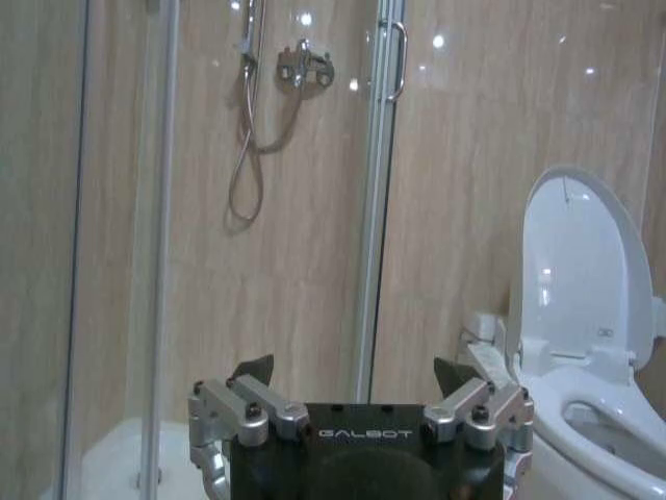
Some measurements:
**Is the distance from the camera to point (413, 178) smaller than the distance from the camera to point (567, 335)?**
No

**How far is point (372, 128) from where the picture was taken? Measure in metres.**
0.9 metres

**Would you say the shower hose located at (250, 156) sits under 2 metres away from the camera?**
Yes

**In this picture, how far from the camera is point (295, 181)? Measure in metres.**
1.2 metres

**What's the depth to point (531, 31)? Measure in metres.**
1.3 metres

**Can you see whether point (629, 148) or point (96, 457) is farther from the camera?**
Point (629, 148)

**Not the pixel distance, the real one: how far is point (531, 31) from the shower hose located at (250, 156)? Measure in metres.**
1.1 metres

